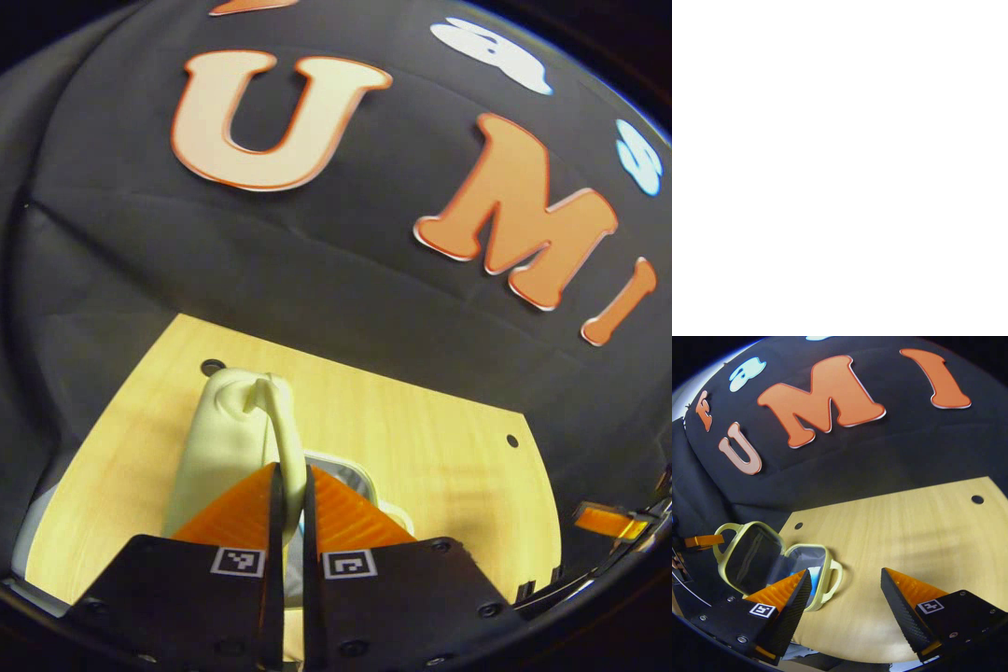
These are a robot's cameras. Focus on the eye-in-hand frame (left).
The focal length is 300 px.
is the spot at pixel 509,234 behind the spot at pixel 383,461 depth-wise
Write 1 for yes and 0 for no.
0

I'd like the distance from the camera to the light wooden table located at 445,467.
25.2 inches.

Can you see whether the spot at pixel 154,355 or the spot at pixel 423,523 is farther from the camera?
The spot at pixel 154,355.

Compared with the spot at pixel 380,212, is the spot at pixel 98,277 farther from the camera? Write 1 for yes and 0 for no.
1

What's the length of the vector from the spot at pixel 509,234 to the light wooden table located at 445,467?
23.5 inches.

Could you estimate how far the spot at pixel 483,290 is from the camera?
21.8 inches.

